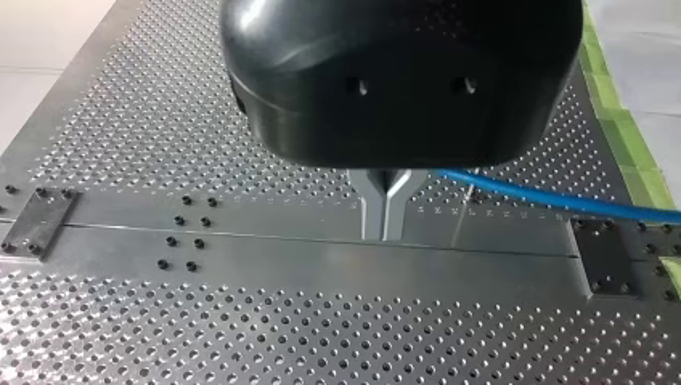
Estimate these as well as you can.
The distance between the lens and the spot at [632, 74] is 76.5 cm.
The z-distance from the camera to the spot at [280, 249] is 53.5 cm.
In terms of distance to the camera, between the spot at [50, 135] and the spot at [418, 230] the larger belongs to the spot at [50, 135].
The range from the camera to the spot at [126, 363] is 45.0 cm.
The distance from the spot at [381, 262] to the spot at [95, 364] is 29.2 cm.
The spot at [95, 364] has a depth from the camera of 45.0 cm.
